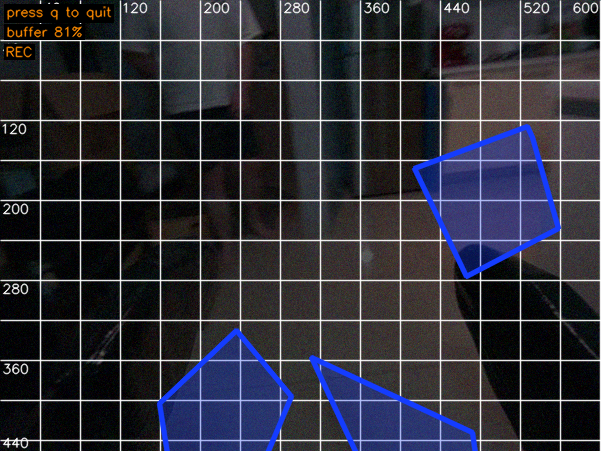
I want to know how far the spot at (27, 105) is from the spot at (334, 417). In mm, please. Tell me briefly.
approx 1193 mm
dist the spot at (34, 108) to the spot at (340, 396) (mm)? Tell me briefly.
Straight line: 1170 mm.
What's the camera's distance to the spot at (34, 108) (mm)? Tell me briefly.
Depth: 1075 mm.
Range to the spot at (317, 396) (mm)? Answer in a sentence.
The camera is 1038 mm from the spot at (317, 396).
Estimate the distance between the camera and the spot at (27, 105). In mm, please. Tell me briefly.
Looks like 1070 mm.
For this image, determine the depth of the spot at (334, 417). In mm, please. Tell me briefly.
Approximately 973 mm.
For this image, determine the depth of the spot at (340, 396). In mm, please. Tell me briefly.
About 1028 mm.
